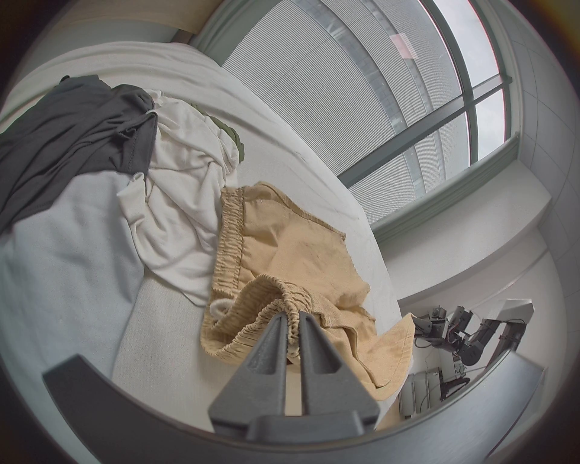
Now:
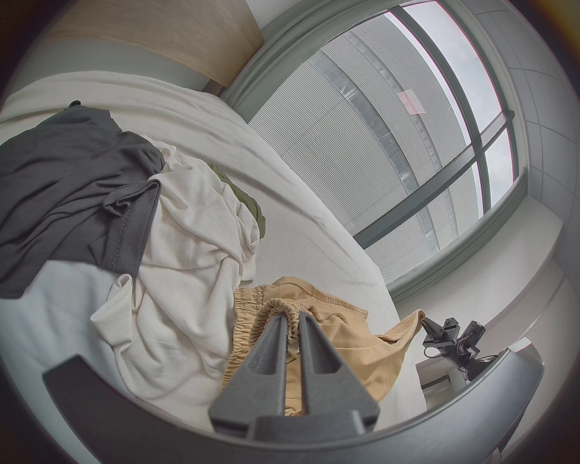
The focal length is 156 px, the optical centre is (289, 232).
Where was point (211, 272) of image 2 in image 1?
[201, 171]
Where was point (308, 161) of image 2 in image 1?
[289, 99]
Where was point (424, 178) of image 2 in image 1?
[413, 119]
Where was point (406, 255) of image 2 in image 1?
[390, 196]
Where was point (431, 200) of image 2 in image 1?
[419, 140]
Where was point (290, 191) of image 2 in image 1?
[268, 126]
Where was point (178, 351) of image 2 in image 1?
[179, 226]
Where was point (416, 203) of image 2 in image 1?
[400, 144]
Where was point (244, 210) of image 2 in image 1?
[224, 134]
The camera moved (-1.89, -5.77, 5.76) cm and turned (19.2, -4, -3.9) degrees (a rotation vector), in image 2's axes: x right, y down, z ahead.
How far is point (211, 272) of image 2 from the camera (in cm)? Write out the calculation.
Same point in image 1: (201, 171)
Lens distortion: too large to triangulate
Depth ≈ 13.3 cm
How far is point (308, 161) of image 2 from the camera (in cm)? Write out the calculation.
Same point in image 1: (289, 99)
Lens distortion: too large to triangulate
Depth ≈ 107.8 cm
